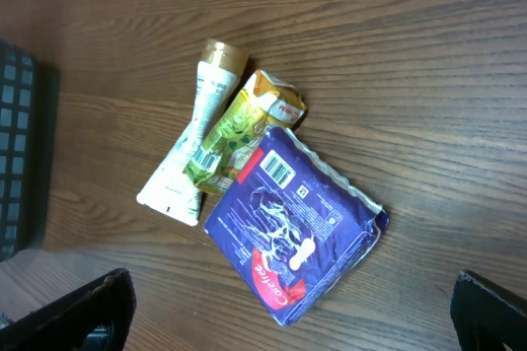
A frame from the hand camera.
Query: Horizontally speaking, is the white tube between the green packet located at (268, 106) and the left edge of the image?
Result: yes
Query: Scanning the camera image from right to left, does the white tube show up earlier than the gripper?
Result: no
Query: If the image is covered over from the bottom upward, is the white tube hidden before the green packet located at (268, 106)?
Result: yes
